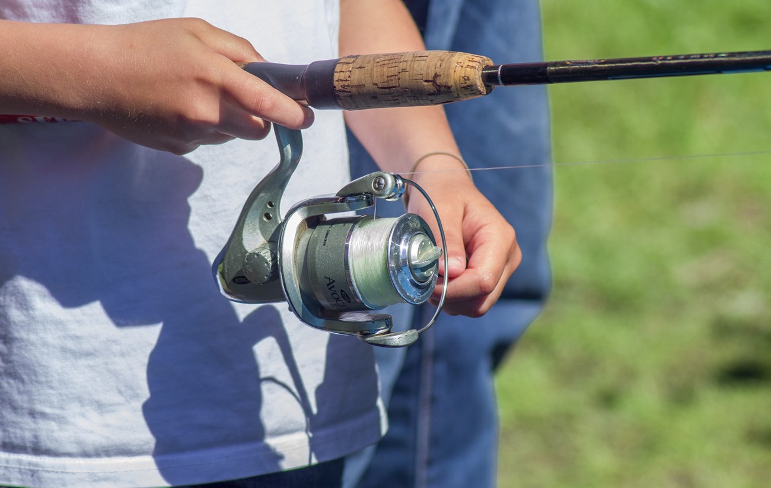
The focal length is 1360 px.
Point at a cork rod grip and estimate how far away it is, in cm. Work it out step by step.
Position in the image: (408, 79)
Endpoints: (333, 83), (492, 63)
Apparent size = √((492 − 333)² + (83 − 63)²) = 160 px
Physical size ≈ 8.0 cm
Distance = focal length × physical size ÷ apparent size = 1360 × 8.0 ÷ 160 = 68.0 cm
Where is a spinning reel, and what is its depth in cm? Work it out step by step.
Position in the image: (333, 254)
Endpoints: (236, 228), (446, 286)
Apparent size = √((446 − 236)² + (286 − 228)²) = 218 px
Physical size ≈ 11.3 cm
Distance = focal length × physical size ÷ apparent size = 1360 × 11.3 ÷ 218 = 70.5 cm
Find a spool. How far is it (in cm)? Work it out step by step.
Position in the image: (369, 263)
Endpoints: (302, 269), (438, 257)
Apparent size = √((438 − 302)² + (269 − 257)²) = 137 px
Physical size ≈ 7.0 cm
Distance = focal length × physical size ÷ apparent size = 1360 × 7.0 ÷ 137 = 69.5 cm
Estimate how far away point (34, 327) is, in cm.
71.7
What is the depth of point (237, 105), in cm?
65.4
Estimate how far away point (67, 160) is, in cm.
71.1
